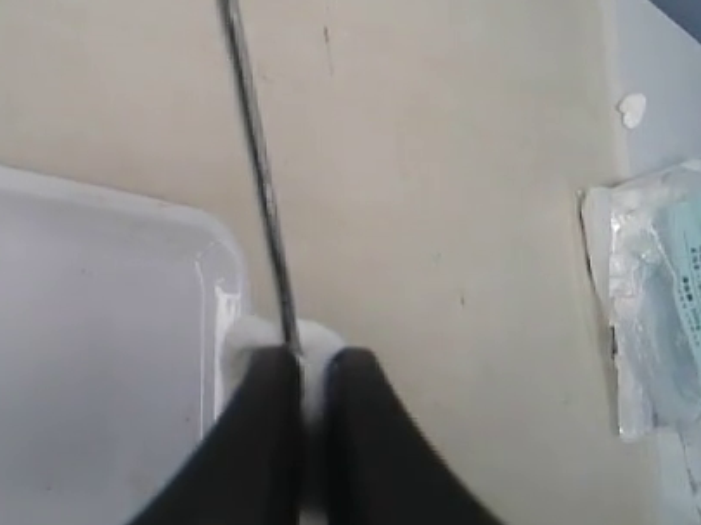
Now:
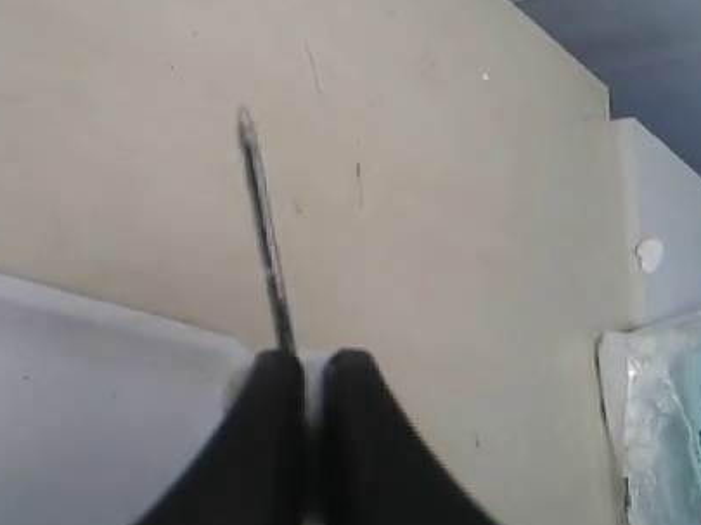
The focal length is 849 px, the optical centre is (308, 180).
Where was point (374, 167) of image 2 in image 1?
[344, 31]
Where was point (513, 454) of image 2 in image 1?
[500, 311]
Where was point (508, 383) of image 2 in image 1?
[492, 243]
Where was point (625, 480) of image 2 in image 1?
[612, 329]
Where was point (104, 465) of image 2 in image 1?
[82, 341]
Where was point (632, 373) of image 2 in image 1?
[616, 226]
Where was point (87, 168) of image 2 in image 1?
[32, 41]
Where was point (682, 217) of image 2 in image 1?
[665, 71]
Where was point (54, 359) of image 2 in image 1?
[17, 239]
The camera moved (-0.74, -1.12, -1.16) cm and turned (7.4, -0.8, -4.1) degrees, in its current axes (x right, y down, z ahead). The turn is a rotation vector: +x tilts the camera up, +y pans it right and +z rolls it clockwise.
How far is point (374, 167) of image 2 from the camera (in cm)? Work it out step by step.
In image 1: (344, 31)
Lens distortion: small
Without the rotation = (344, 31) rotated by (-7.4, 0.8, 4.1) degrees = (362, 145)
Parallax in y = 145 − 167 = -22 px
Pixels from centre = 145 − 180 = -35 px
Depth = (focal length × move down − pixels from centre × move ahead) / parallax = (849 × (-1.12) − (-35) × (-1.16)) / (-22) = (-950.88 − 40.6) / (-22) = -991.48 / (-22) = 45.1 cm
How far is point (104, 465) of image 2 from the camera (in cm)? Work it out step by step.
In image 1: (82, 341)
Lens distortion: small
Without the rotation = (82, 341) rotated by (-7.4, 0.8, 4.1) degrees = (72, 440)
Parallax in x = 72 − 104 = -32 px
Pixels from centre = 72 − 308 = -236 px
Depth = (focal length × move right − pixels from centre × move ahead) / parallax = (849 × (-0.74) − (-236) × (-1.16)) / (-32) = (-628.26 − 273.76) / (-32) = -902.02 / (-32) = 28.2 cm
